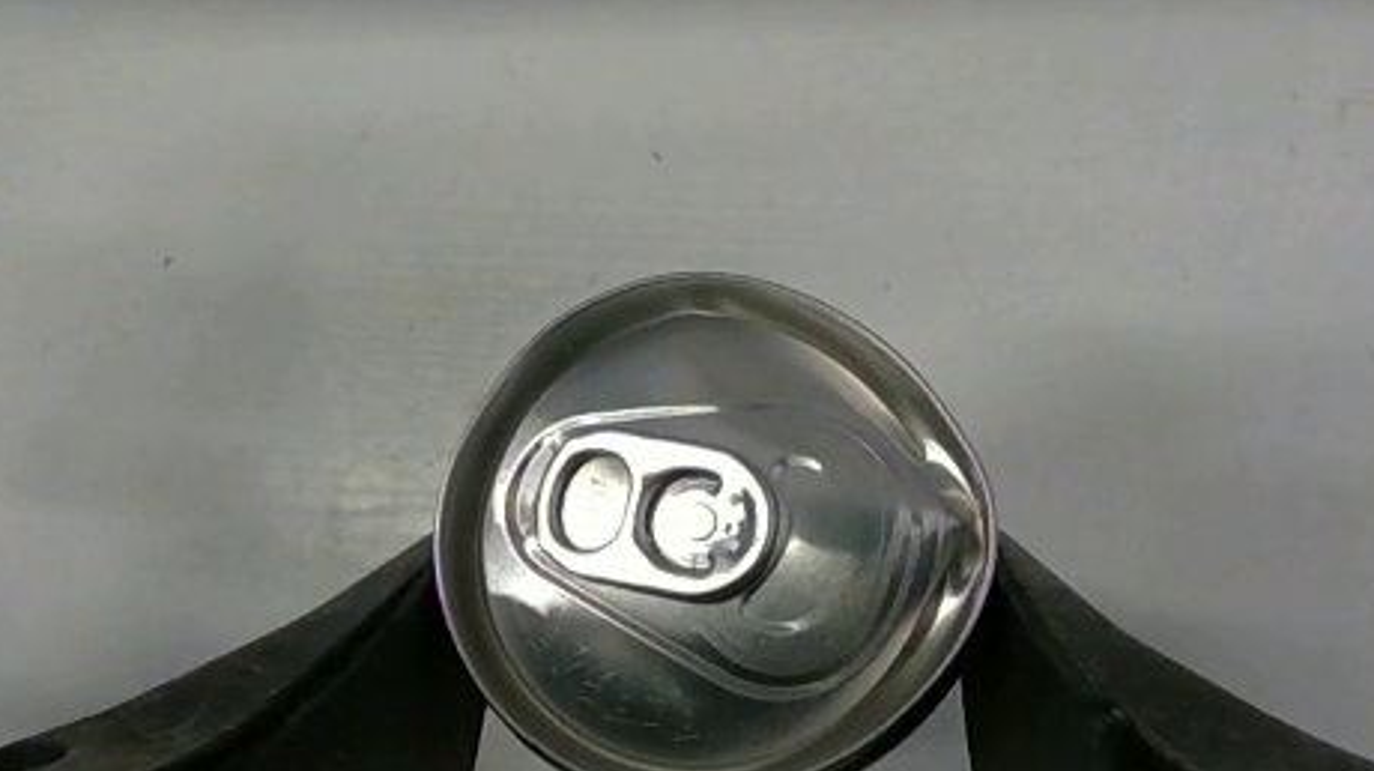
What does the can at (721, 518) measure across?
5.5 centimeters
